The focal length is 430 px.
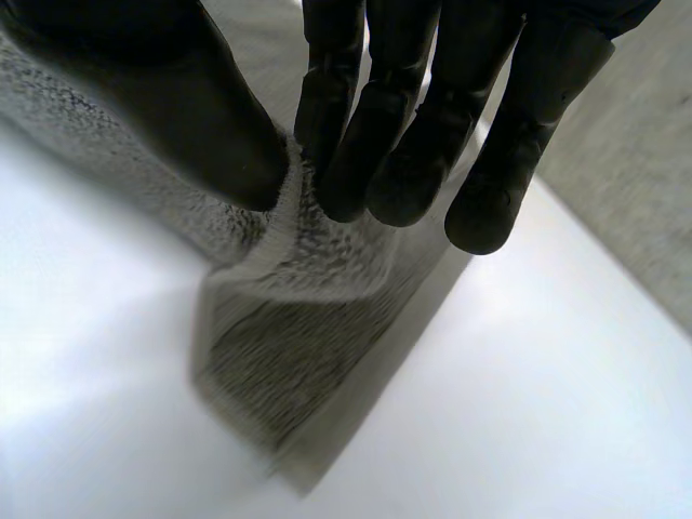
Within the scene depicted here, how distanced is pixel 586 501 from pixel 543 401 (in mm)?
55

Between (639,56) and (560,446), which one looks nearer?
(560,446)

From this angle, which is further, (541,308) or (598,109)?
(598,109)

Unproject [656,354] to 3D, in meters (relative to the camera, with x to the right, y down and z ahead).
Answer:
(0.287, 0.089, 0.384)

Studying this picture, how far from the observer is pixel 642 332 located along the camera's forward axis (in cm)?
39.7

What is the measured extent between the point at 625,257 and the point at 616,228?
0.034 meters

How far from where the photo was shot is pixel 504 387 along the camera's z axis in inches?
10.11

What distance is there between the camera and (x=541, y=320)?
322 millimetres

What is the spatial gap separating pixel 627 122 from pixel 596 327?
24.6 centimetres

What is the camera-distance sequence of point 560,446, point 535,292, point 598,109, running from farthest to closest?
point 598,109
point 535,292
point 560,446

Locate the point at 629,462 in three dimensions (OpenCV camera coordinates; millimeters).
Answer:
(185, 133, 272)

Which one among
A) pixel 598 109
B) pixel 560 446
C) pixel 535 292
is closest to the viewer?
pixel 560 446

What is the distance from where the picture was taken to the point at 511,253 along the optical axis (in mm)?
364

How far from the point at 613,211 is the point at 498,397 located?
341mm

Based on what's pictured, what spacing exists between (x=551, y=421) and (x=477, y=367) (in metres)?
0.058

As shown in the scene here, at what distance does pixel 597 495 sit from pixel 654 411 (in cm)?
12.4

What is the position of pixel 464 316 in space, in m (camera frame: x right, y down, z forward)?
(0.080, 0.039, 0.278)

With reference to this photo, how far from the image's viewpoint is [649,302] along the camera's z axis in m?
0.452

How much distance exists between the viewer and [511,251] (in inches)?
14.44

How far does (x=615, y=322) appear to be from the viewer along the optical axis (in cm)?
38.2

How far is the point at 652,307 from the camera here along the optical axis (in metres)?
0.447

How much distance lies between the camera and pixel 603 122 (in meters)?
0.474

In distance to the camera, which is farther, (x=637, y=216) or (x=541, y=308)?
(x=637, y=216)
